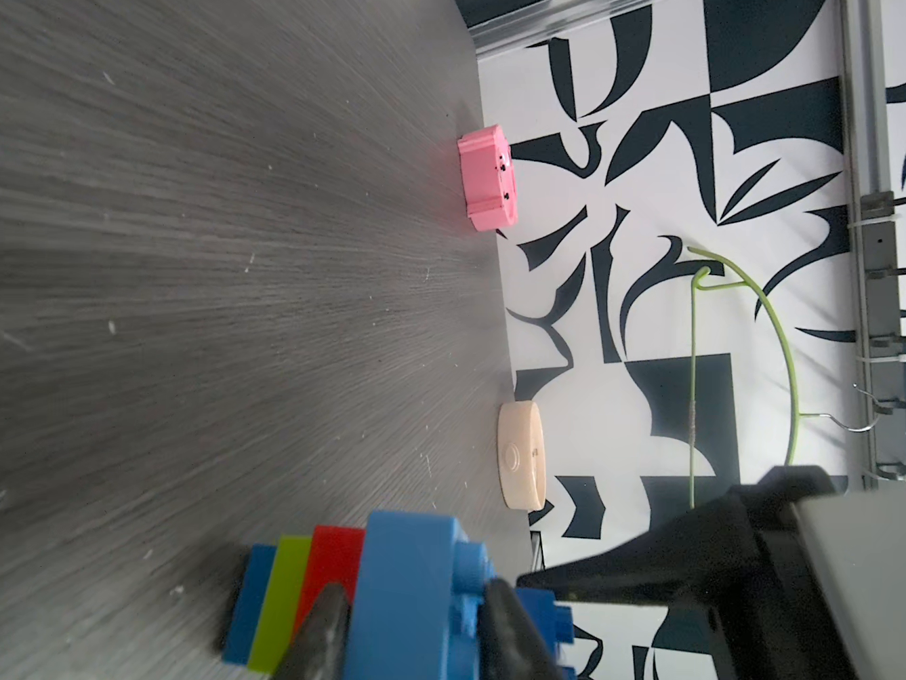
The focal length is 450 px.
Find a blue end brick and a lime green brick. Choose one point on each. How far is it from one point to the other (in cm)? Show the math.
Blue end brick: at (423, 571), depth ≈ 8.5 cm
Lime green brick: at (279, 618), depth ≈ 13.5 cm
Gap in the image plane ≈ 5.4 cm
Depth gap = 13.5 - 8.5 = 5.0 cm
Distance = sqrt(gap in the image plane^2 + depth gap^2) = sqrt(5.4^2 + 5.0^2) = 7.4 cm
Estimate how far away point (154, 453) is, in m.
0.124
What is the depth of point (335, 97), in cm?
24.5
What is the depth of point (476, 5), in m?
0.634
